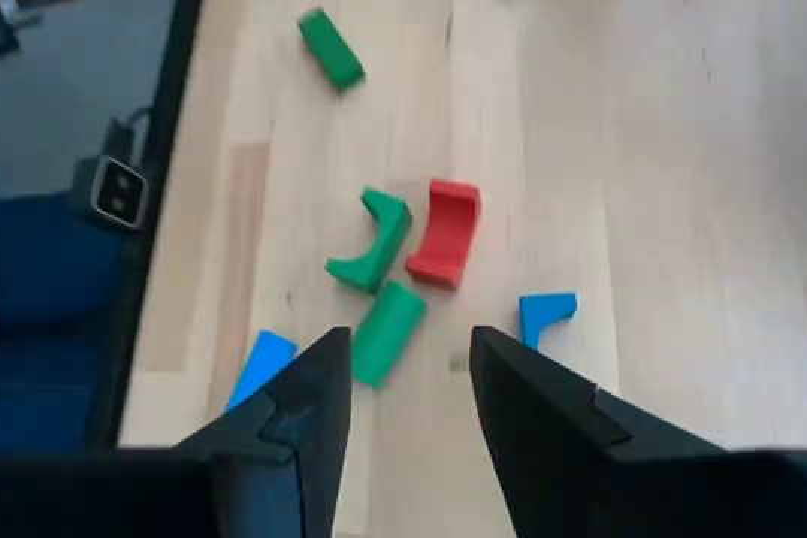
Suppose the picture is reflected across a vertical line. Would the green bar near (x=339, y=65) then sit to the right or left of the blue arch block near (x=546, y=308)?
Right
If this photo were flipped horizontally, which side of the green bar near (x=339, y=65) would the blue arch block near (x=546, y=308) appear on, left or right?
Left
